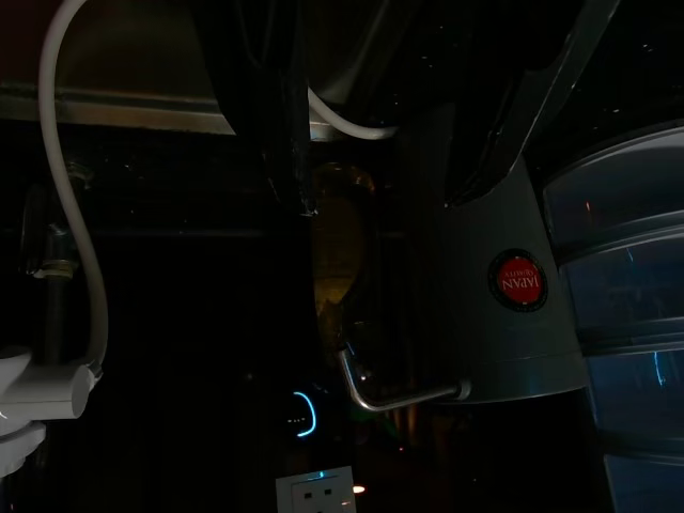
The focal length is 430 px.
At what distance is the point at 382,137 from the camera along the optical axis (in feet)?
1.26

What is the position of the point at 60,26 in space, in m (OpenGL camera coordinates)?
(-0.220, 0.187, -0.327)

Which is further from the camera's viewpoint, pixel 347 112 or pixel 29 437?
pixel 347 112

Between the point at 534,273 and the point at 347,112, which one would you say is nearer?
the point at 534,273

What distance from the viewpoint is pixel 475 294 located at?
12.10 inches

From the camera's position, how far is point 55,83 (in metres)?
0.35

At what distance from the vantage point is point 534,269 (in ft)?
1.02

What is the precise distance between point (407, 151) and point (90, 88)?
0.28m

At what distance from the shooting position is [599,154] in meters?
0.43

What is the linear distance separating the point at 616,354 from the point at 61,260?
52.7 centimetres

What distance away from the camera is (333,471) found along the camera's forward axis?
43.1 centimetres

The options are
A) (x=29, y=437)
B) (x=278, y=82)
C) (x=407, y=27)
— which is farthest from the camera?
(x=407, y=27)

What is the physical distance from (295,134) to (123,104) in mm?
363

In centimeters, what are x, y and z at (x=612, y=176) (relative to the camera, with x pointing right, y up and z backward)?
(28.6, 9.1, -43.5)

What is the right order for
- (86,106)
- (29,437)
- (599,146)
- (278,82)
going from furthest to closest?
(599,146) > (86,106) > (29,437) > (278,82)

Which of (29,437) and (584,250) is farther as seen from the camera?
(584,250)

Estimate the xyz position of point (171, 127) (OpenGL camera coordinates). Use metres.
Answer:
(-0.157, 0.126, -0.386)

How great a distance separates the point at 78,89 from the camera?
1.166ft

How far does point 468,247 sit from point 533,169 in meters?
0.23

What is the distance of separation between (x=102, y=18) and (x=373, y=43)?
22.5cm

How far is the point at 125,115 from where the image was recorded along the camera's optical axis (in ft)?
1.23

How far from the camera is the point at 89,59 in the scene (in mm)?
349

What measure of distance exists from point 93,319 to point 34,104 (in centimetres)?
21.0
